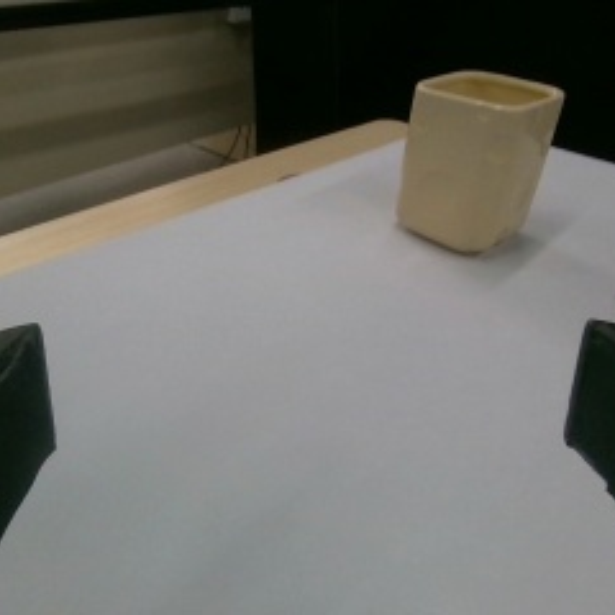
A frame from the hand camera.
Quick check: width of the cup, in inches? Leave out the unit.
3.8
